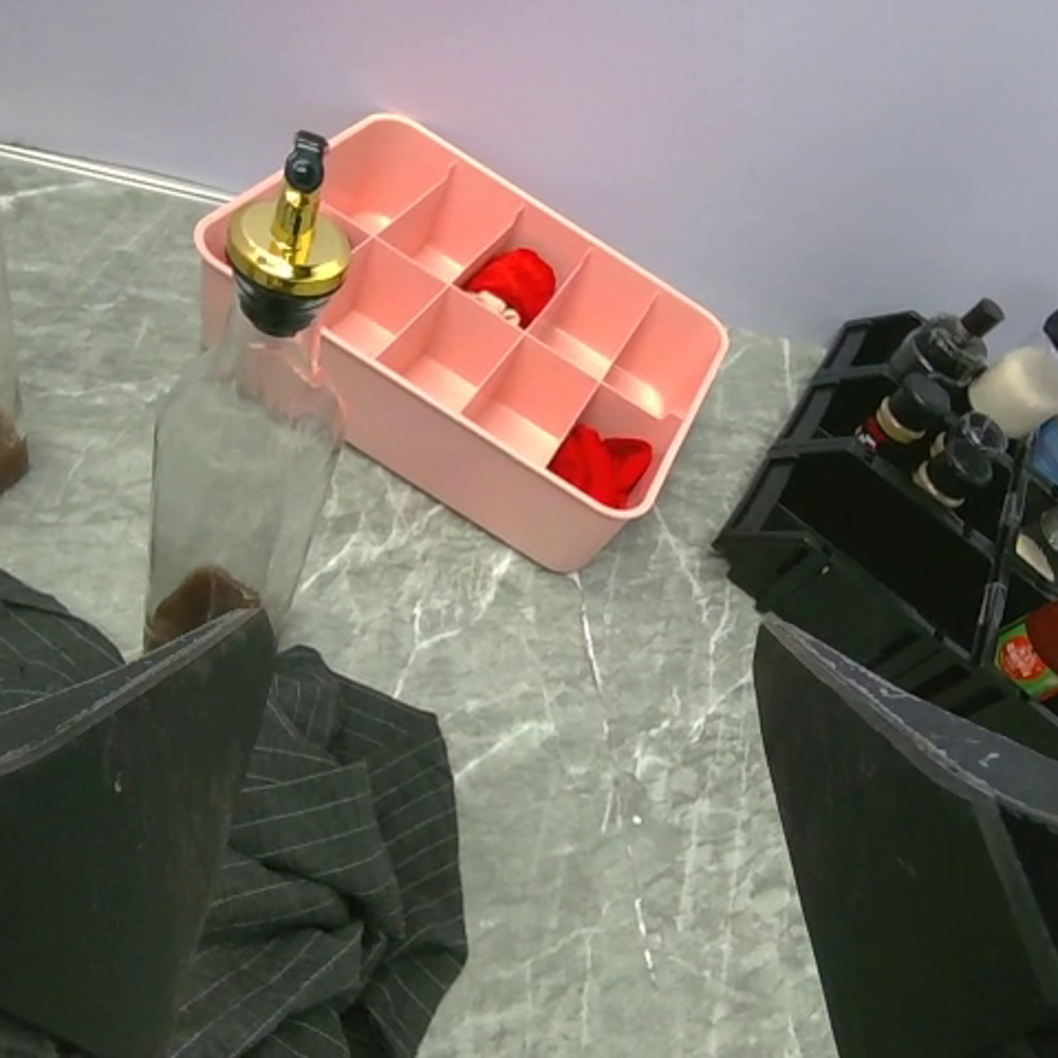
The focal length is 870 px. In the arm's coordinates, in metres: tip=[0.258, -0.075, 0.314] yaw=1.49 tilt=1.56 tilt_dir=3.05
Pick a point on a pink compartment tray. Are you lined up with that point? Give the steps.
Pink compartment tray: at (457, 417)
Where the gripper would land if it went straight down: (300, 923)
Error right in the picture ≈ 0.037 m
Error up in the picture ≈ 0.271 m
Picture right, in the arm's axes = (cos(yaw), sin(yaw)) = (cos(1.49), sin(1.49)) = (0.081, 0.997)
Picture up, in the arm's axes = (-sin(yaw), cos(yaw)) = (-0.997, 0.081)
Move = error right × picture right + error up × picture up = 0.037 × (0.081, 0.997) + 0.271 × (-0.997, 0.081) = (-0.267, 0.059) m
Target = tip + move = (0.258, -0.075) + (-0.267, 0.059) = (-0.009, -0.016) m
Distance to move = √((-0.267)² + 0.059²) = 0.273 m
Lined up (within 0.02 m)? 0.273 ≥ 0.02, so no
